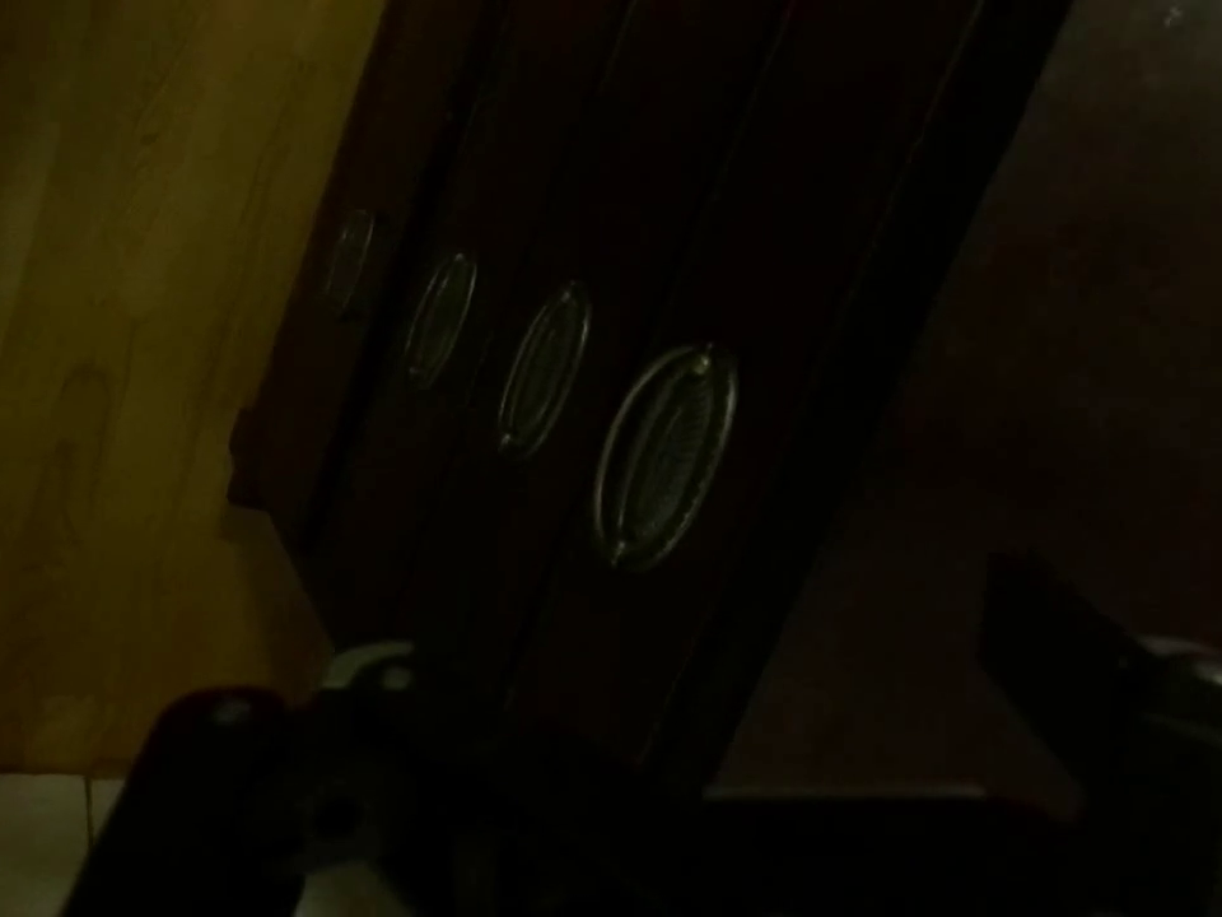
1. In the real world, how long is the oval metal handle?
roughly 4.1 in
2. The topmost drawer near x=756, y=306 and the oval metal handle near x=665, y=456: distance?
roughly 2.9 in
